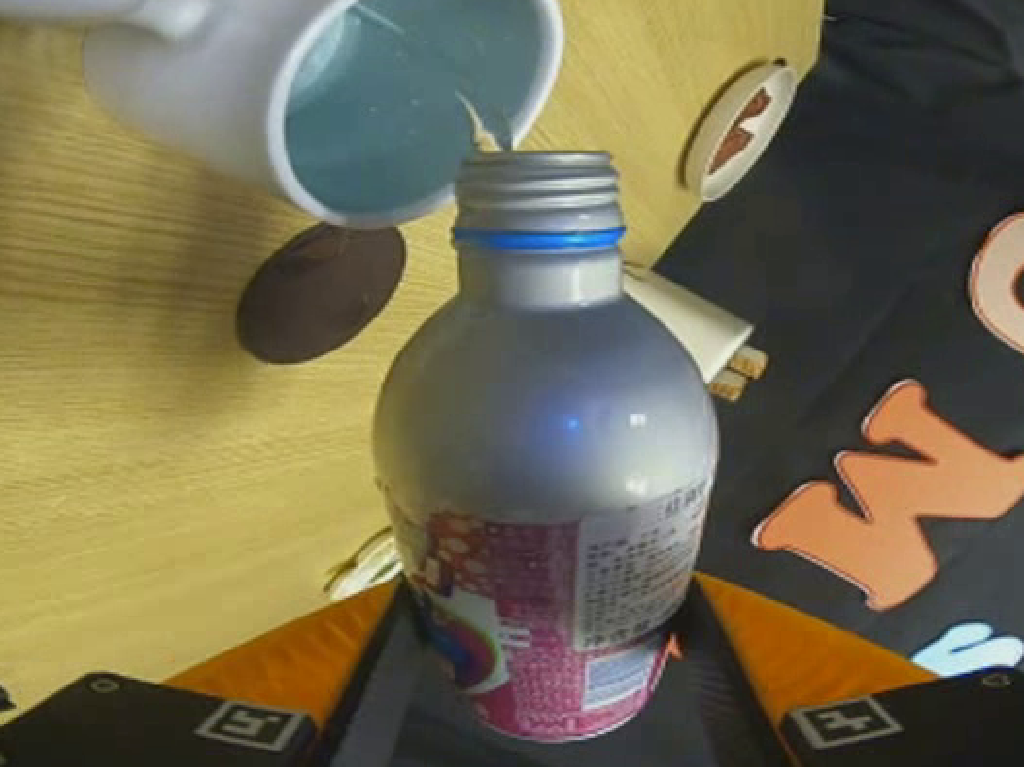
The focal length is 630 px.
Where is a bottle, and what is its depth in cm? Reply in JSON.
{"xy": [546, 416], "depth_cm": 9.8}
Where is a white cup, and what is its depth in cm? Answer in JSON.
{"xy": [306, 100], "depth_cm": 16.1}
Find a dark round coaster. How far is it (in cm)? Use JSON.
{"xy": [313, 294], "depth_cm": 28.2}
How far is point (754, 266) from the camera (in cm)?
76.2
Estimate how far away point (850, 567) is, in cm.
68.7
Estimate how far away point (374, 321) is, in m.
0.34
